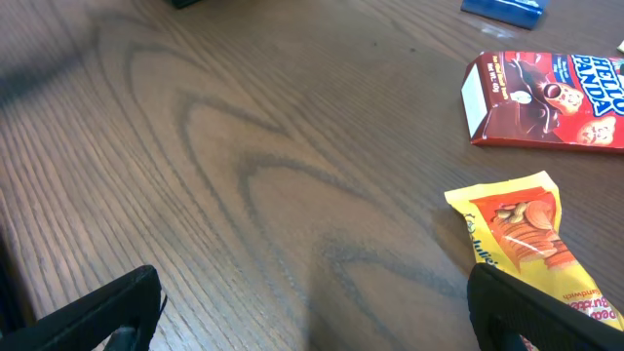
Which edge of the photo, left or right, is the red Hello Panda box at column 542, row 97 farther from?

left

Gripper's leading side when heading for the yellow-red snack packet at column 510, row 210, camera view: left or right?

right

